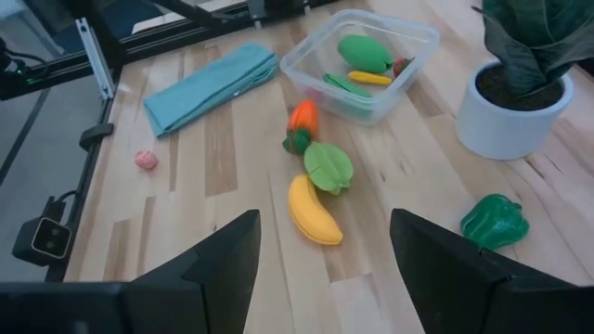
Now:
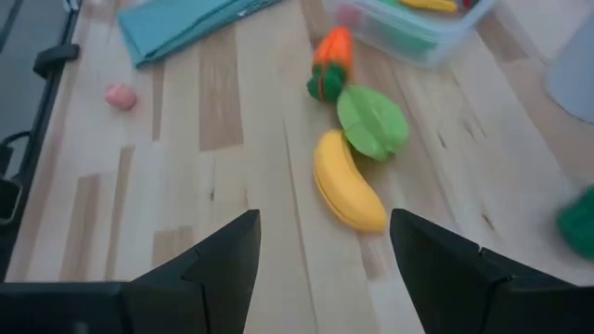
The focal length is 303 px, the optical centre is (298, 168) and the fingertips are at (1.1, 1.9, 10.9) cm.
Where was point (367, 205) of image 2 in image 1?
[327, 226]
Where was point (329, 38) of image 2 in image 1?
[298, 109]
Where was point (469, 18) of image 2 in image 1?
[387, 91]
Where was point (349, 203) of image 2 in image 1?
[314, 226]
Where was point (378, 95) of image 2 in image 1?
[332, 147]
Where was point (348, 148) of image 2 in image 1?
[312, 187]
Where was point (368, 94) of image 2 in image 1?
[325, 147]
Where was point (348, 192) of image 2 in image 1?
[313, 218]
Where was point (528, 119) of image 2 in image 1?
[444, 157]
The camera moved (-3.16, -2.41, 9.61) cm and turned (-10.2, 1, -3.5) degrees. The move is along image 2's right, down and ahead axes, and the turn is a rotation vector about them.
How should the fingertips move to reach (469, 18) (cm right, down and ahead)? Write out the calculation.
Match in image 1: (387, 91)
Lens distortion: small
Corrected for the turn = (387, 91) rotated by (10.2, -1, 3.5) degrees = (393, 37)
Shift in x = 393 − 469 = -76 px
Pixels from centre = 393 − 298 = 95 px
Depth = (focal length × move right − pixels from centre × move ahead) / shift = (303 × (-3.16) − 95 × 9.61) / (-76) = (-957.48 − 912.95) / (-76) = -1870.43 / (-76) = 24.6 cm
Right of the camera ≈ 14.0 cm
Down from the camera ≈ -12.4 cm
From the fingertips = (right, down, depth) − fingertips = (14.0, -12.4, 24.6) − (1.1, 1.9, 10.9) = (12.9, -14.3, 13.7) cm
Between the fingers? no
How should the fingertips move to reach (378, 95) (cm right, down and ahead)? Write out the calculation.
Match in image 1: (332, 147)
Lens distortion: small
Corrected for the turn = (332, 147) rotated by (10.2, -1, 3.5) degrees = (330, 94)
Shift in x = 330 − 378 = -48 px
Pixels from centre = 330 − 298 = 32 px
Depth = (focal length × move right − pixels from centre × move ahead) / shift = (303 × (-3.16) − 32 × 9.61) / (-48) = (-957.48 − 307.52) / (-48) = -1265 / (-48) = 26.4 cm
Right of the camera = (x − centre x) × depth / focal length = (378 − 298) × 26.4 / 303 = 7.0 cm
Down from the camera = (y − centre y) × depth / focal length = (95 − 168) × 26.4 / 303 = -6.4 cm
From the fingertips = (right, down, depth) − fingertips = (7.0, -6.4, 26.4) − (1.1, 1.9, 10.9) = (5.9, -8.3, 15.5) cm
Between the fingers? no
